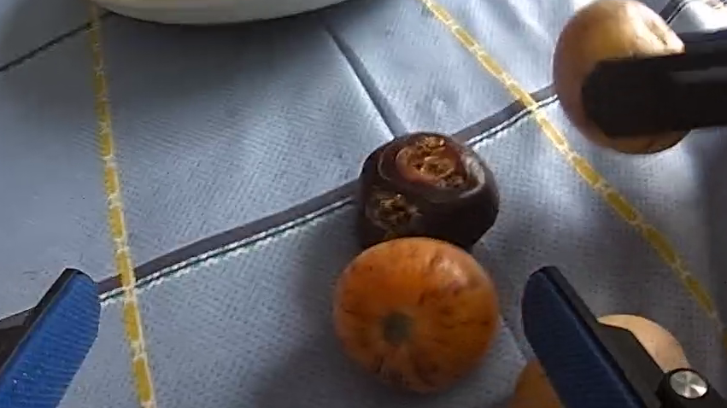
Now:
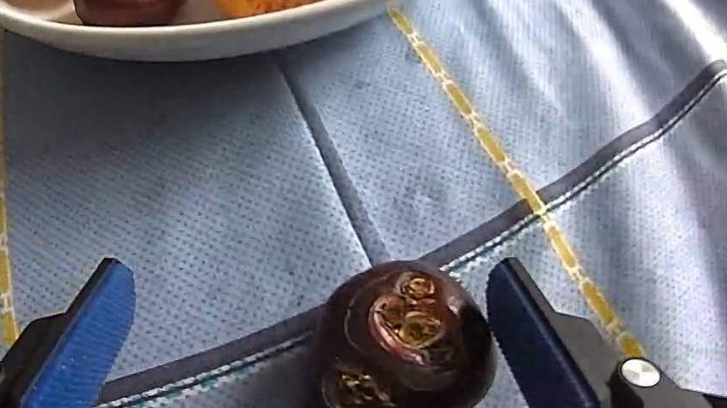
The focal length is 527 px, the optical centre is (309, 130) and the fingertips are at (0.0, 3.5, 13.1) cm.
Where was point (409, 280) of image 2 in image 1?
[424, 139]
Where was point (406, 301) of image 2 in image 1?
[423, 150]
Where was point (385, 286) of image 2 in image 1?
[406, 143]
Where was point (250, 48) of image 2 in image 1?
[302, 6]
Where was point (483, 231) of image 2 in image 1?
[487, 122]
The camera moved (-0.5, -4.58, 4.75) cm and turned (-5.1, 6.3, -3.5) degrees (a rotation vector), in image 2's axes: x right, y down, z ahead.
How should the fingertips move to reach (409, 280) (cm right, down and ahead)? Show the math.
In image 1: (424, 139)
Lens distortion: small
With the camera's turn undone = (424, 139) rotated by (5.1, -6.3, 3.5) degrees = (365, 97)
Disparity in y = 97 − 280 = -183 px
Pixels from centre = 97 − 130 = -33 px
Depth = (focal length × move down − pixels from centre × move ahead) / disparity = (527 × (-4.58) − (-33) × 4.75) / (-183) = (-2413.66 − (-156.75)) / (-183) = -2256.91 / (-183) = 12.3 cm
Right of the camera ≈ 2.4 cm
Down from the camera ≈ 3.7 cm
Offset = (right, down, depth) − fingertips = (2.4, 3.7, 12.3) − (0.0, 3.5, 13.1) = (2.4, 0.2, -0.8) cm
Between the fingers? maybe
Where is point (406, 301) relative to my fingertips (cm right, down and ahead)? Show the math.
In image 1: (423, 150)
Lens distortion: small
With the camera's turn undone = (423, 150) rotated by (5.1, -6.3, 3.5) degrees = (364, 108)
Disparity in y = 108 − 301 = -193 px
Pixels from centre = 108 − 130 = -22 px
Depth = (focal length × move down − pixels from centre × move ahead) / disparity = (527 × (-4.58) − (-22) × 4.75) / (-193) = (-2413.66 − (-104.5)) / (-193) = -2309.16 / (-193) = 12.0 cm
Right of the camera ≈ 2.3 cm
Down from the camera ≈ 4.1 cm
Offset = (right, down, depth) − fingertips = (2.3, 4.1, 12.0) − (0.0, 3.5, 13.1) = (2.3, 0.6, -1.1) cm
Between the fingers? maybe
